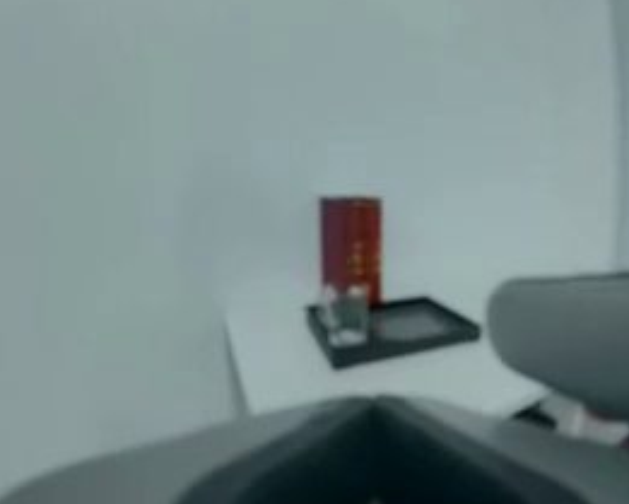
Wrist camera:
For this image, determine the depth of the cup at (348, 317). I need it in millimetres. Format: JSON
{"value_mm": 636}
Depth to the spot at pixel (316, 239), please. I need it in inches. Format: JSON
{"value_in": 37.0}
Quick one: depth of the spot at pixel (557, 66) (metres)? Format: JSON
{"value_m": 1.064}
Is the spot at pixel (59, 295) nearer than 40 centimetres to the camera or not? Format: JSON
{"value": false}
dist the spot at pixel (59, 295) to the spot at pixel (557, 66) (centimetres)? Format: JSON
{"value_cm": 171.1}
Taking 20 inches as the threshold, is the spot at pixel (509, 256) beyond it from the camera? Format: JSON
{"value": true}
